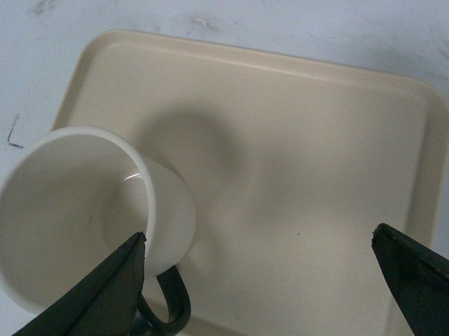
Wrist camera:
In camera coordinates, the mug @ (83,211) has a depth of 9 inches.
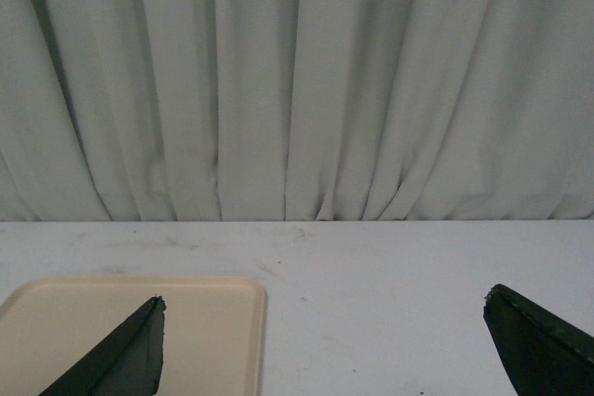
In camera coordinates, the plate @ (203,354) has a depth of 16 inches.
